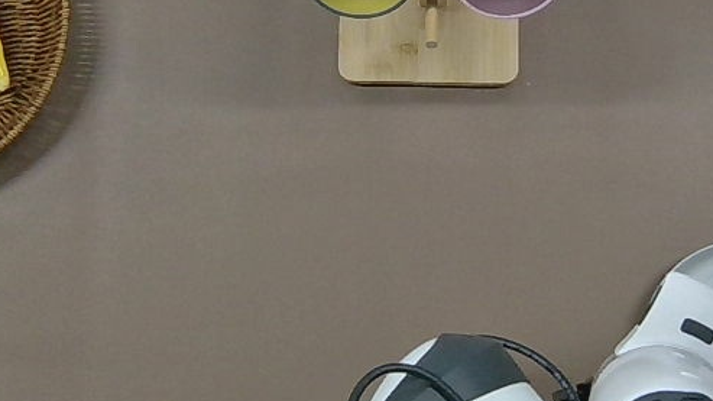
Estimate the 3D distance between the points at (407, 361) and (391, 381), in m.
0.016
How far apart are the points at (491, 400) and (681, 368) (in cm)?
10.4
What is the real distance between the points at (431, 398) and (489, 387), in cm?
3.4
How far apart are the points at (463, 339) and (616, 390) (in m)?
0.100
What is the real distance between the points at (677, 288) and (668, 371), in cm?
13.5
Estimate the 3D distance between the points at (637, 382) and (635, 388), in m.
0.004
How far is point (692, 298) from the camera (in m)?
0.641
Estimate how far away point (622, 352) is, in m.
0.633
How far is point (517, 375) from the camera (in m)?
0.575
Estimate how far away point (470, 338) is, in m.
0.575
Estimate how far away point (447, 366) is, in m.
0.547
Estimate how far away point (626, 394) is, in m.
0.507
